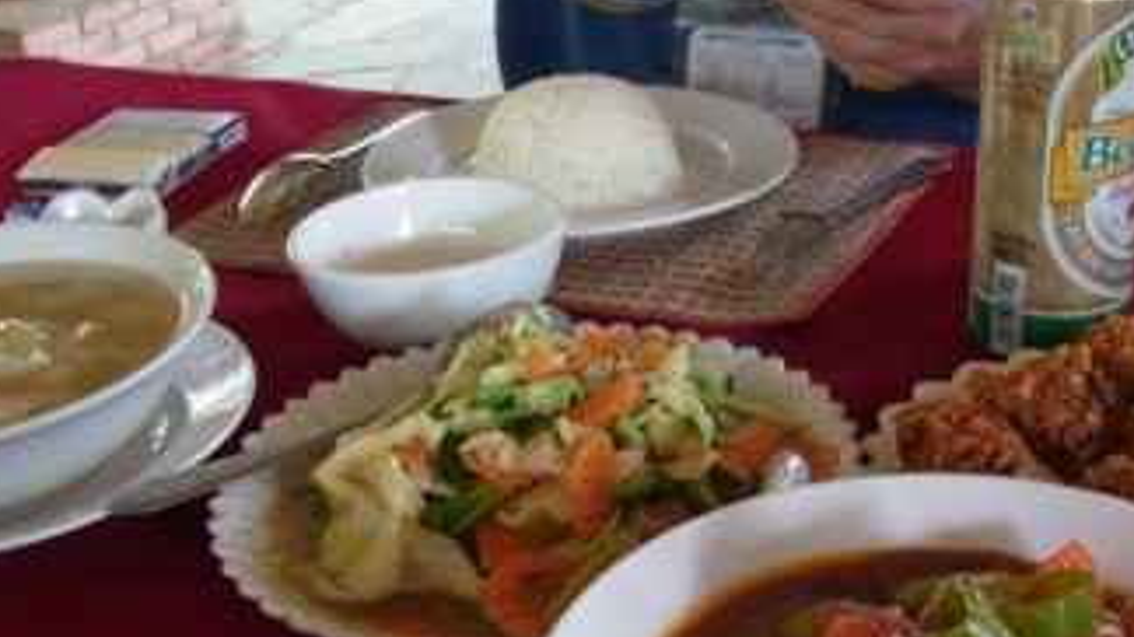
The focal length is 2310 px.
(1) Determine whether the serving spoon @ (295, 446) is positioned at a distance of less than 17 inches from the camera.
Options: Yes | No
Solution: No
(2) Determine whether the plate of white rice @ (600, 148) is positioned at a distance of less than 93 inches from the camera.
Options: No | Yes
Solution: Yes
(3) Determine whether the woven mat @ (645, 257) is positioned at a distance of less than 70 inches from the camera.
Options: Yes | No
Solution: Yes
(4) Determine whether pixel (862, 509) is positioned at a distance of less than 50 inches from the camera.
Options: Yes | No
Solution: Yes
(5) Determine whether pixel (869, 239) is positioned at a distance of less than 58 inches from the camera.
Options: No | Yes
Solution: Yes
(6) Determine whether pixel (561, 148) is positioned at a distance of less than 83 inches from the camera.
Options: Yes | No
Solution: Yes
